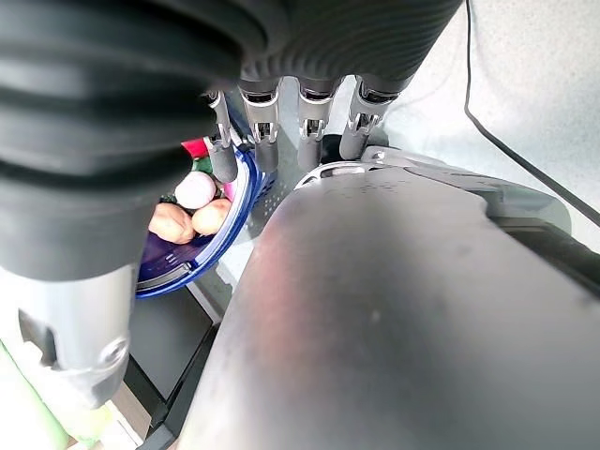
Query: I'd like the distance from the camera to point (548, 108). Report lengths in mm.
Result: 508 millimetres
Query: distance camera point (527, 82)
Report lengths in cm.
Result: 50.7 centimetres
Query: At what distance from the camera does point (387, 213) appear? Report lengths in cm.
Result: 9.6 centimetres
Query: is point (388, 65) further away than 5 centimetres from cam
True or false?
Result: true
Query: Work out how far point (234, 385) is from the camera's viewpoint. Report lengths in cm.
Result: 4.9 centimetres
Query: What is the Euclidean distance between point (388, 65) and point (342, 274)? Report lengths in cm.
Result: 6.0 centimetres
